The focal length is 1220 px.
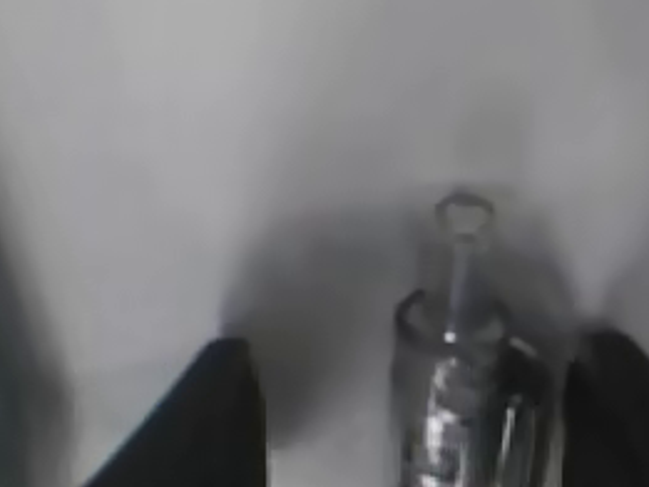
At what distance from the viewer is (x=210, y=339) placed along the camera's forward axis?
0.12 meters

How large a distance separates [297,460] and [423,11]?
0.05 meters

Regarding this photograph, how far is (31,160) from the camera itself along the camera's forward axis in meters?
0.11

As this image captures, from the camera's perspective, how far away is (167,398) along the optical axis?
10.5 centimetres

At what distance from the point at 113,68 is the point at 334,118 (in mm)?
19

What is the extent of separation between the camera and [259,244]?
0.12 meters

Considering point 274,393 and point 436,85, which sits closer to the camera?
point 436,85

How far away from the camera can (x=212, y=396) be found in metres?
0.10

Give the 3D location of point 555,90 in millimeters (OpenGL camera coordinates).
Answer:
(20, 13, -103)

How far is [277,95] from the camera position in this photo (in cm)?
10.6

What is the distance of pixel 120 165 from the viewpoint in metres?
0.11

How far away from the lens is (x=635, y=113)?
0.10 meters

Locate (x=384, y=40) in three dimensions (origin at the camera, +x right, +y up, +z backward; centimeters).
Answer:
(0.5, 1.7, -10.2)

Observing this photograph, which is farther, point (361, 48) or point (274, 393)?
point (274, 393)

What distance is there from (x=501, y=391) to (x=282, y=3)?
0.133 ft

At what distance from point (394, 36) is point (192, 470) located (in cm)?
3.8

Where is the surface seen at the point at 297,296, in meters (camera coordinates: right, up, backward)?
(-0.003, -0.005, -0.118)

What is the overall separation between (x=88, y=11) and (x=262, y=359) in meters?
0.04

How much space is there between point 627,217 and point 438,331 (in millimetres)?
20

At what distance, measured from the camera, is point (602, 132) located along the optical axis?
105mm
